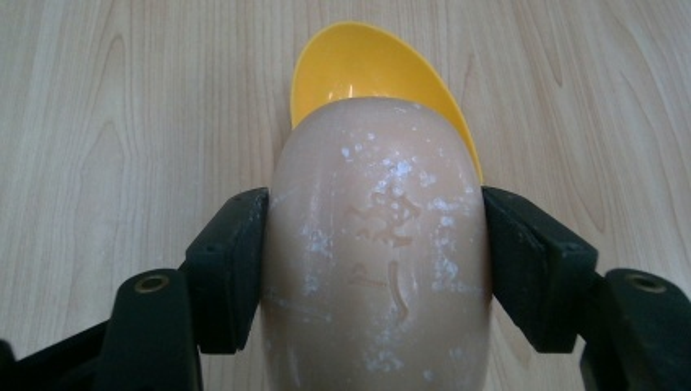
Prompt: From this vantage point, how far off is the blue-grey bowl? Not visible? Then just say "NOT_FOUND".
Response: NOT_FOUND

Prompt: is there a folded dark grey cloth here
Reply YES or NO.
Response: NO

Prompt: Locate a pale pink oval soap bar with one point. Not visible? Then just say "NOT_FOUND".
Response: (375, 245)

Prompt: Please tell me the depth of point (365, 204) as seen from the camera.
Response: about 7.0 centimetres

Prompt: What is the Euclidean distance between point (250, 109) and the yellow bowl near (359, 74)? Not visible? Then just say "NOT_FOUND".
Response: about 6.9 centimetres

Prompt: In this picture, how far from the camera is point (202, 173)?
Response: about 20.3 centimetres

